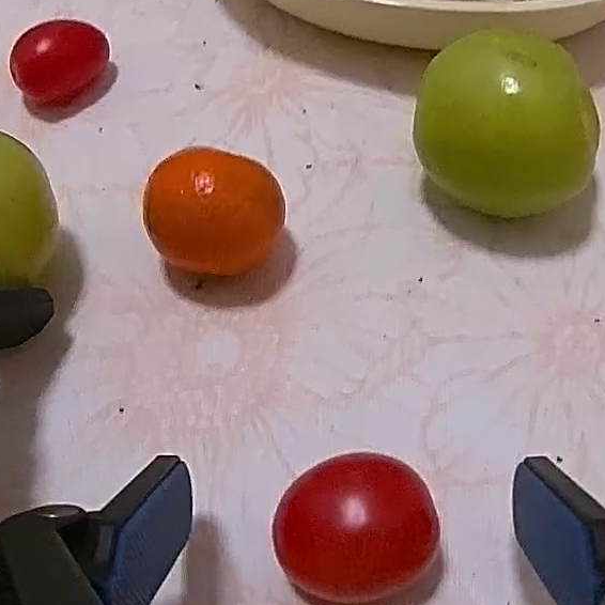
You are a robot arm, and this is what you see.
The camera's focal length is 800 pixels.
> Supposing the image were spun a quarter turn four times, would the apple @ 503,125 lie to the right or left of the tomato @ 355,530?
right
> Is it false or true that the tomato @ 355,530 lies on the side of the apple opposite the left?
false
